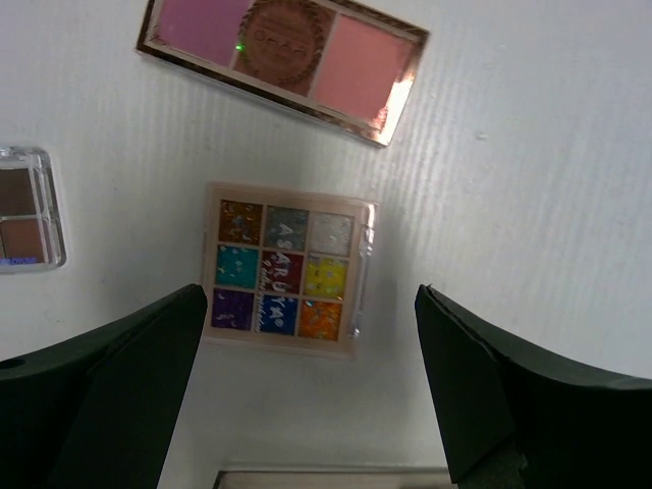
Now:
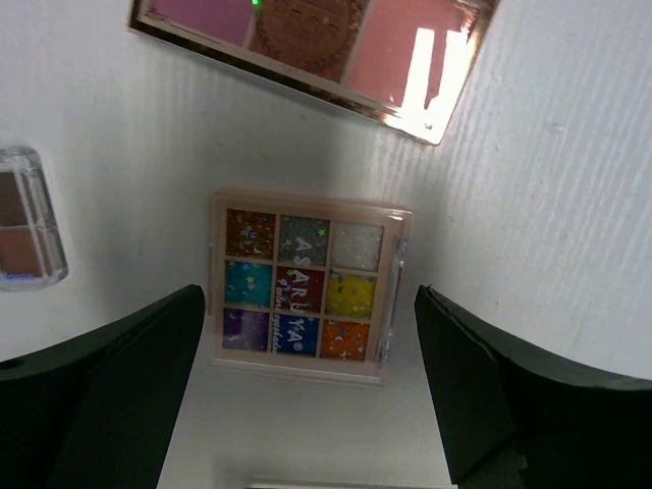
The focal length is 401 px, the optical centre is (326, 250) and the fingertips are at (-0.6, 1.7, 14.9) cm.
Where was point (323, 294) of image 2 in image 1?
[301, 276]
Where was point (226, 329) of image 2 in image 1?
[215, 309]
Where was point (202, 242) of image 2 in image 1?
[196, 230]
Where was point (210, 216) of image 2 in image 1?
[205, 206]
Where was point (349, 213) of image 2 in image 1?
[325, 204]
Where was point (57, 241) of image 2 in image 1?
[58, 231]
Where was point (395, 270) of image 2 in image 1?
[364, 255]
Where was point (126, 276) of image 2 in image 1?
[122, 263]
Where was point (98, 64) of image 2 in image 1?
[107, 80]
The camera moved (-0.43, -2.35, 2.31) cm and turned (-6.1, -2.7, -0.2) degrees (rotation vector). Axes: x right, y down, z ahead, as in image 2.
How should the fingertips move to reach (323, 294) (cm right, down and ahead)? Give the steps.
Match in image 1: (301, 276)
Lens distortion: small
Corrected for the turn = (301, 276) rotated by (6.1, 2.7, 0.2) degrees = (320, 233)
Parallax in y = 233 - 294 = -61 px
Pixels from centre = 233 - 250 = -17 px
Depth = (focal length · move down - pixels from centre · move ahead) / parallax = (401 · (-2.35) - (-17) · 2.31) / (-61) = (-942.35 - (-39.27)) / (-61) = -903.08 / (-61) = 14.8 cm
Right of the camera = (x - centre x) · depth / focal length = (323 - 326) · 14.8 / 401 = -0.1 cm
Down from the camera = (y - centre y) · depth / focal length = (294 - 250) · 14.8 / 401 = 1.6 cm
Offset = (right, down, depth) - fingertips = (-0.1, 1.6, 14.8) - (-0.6, 1.7, 14.9) = (0.5, -0.1, -0.1) cm
If I closed now, would that point be between the fingertips? yes
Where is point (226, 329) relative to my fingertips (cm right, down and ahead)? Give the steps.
Match in image 1: (215, 309)
Lens distortion: small
Corrected for the turn = (215, 309) rotated by (6.1, 2.7, 0.2) degrees = (236, 265)
Parallax in y = 265 - 329 = -64 px
Pixels from centre = 265 - 250 = 15 px
Depth = (focal length · move down - pixels from centre · move ahead) / parallax = (401 · (-2.35) - 15 · 2.31) / (-64) = (-942.35 - 34.65) / (-64) = -977 / (-64) = 15.3 cm
Right of the camera = (x - centre x) · depth / focal length = (226 - 326) · 15.3 / 401 = -3.8 cm
Down from the camera = (y - centre y) · depth / focal length = (329 - 250) · 15.3 / 401 = 3.0 cm
Offset = (right, down, depth) - fingertips = (-3.8, 3.0, 15.3) - (-0.6, 1.7, 14.9) = (-3.2, 1.3, 0.4) cm
If I closed now, would that point be between the fingertips? maybe
